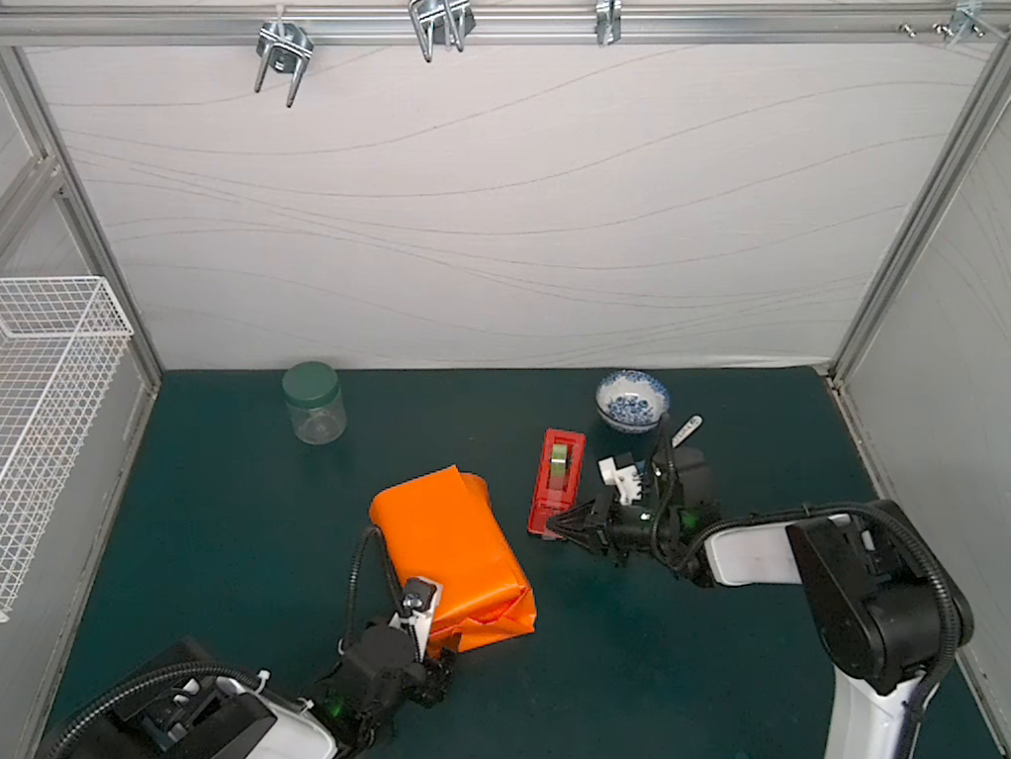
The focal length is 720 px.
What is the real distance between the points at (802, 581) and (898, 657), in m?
0.086
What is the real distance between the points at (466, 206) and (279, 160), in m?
0.263
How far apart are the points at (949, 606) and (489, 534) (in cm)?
54.3
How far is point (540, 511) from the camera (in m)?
0.986
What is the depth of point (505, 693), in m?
0.894
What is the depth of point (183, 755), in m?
0.458
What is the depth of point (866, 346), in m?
1.211
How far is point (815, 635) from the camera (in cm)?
58.6
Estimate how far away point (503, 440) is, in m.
1.139
